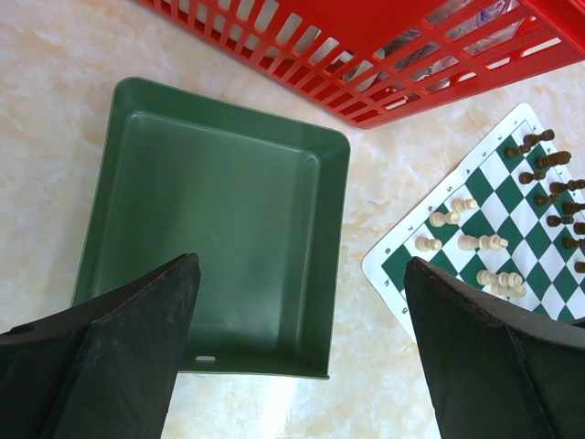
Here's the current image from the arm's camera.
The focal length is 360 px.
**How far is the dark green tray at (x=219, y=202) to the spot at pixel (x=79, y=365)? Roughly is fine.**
251 mm

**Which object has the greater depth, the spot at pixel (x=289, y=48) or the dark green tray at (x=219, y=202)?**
the dark green tray at (x=219, y=202)

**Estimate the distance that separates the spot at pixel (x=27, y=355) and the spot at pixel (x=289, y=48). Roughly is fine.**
268 mm

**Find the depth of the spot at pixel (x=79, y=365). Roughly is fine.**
71 mm

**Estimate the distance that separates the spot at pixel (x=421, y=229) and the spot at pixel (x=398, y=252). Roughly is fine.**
41 mm

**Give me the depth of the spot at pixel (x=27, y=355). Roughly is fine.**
58 mm

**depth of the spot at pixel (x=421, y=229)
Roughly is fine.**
392 mm

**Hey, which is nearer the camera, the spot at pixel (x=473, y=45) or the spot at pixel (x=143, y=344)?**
the spot at pixel (x=143, y=344)

